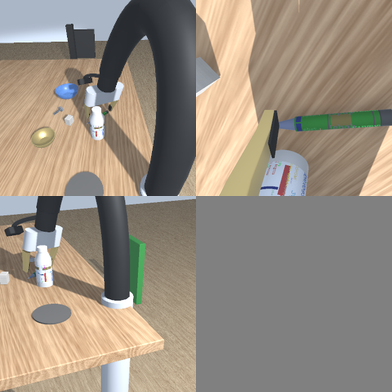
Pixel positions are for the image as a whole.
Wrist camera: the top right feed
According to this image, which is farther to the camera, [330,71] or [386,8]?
[330,71]

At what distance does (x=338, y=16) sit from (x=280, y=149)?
5.49 inches

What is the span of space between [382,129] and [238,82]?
0.445 feet

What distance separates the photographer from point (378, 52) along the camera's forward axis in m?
0.109

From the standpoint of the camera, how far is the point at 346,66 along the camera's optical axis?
119 mm

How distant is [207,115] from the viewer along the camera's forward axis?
0.170 meters

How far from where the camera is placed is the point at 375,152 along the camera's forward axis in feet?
0.508

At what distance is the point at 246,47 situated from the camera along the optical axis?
0.127 m

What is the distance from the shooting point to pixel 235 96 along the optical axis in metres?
0.152

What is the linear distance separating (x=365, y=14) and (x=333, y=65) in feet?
0.128

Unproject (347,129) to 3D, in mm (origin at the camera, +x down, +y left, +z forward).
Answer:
(30, -51, 147)

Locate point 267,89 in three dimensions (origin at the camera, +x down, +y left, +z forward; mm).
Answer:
(-7, 23, 142)

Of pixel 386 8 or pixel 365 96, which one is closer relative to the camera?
pixel 386 8

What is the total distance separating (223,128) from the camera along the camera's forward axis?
6.88 inches

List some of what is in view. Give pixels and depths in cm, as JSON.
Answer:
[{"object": "marker", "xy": [340, 120], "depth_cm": 12.9}]

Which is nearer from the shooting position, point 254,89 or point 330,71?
point 330,71

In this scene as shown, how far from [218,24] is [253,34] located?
2.7cm

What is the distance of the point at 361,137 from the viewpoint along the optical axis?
0.149 metres
